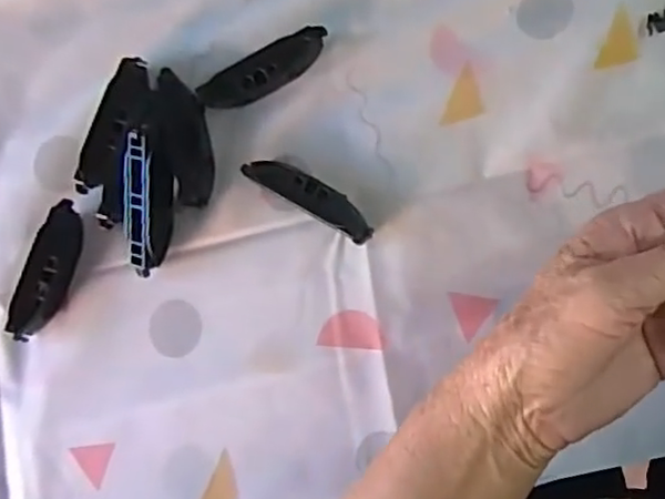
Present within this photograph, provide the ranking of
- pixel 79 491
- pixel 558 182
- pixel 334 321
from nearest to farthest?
pixel 558 182
pixel 334 321
pixel 79 491

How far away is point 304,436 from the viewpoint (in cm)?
39.0

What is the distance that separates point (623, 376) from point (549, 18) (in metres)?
0.202

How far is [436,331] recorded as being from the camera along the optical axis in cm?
37.2

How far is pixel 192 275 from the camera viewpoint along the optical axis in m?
0.425

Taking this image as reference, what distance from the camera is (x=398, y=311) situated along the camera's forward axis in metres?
0.377

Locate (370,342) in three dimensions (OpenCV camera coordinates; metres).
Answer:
(0.023, 0.050, 0.382)

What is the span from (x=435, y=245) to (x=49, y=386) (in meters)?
0.240

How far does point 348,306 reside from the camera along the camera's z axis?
39.1cm

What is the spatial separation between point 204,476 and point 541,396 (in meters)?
0.224

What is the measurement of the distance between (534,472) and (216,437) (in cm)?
19.7

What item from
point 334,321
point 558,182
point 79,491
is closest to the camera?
point 558,182

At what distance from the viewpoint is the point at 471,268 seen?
1.215 ft

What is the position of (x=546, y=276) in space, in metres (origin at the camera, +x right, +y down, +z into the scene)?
(0.083, 0.011, 0.259)

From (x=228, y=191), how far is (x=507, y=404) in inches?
8.64

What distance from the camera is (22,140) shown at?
18.20 inches

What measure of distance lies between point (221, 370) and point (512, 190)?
191 millimetres

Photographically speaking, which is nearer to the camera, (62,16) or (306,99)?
(306,99)

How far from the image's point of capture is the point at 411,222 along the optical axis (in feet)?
1.250

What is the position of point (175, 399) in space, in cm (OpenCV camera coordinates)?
(-8.3, 8.4, 42.2)

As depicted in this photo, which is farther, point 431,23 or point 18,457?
point 18,457

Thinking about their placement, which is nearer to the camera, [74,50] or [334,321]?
[334,321]

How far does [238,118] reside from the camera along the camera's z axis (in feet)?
1.384
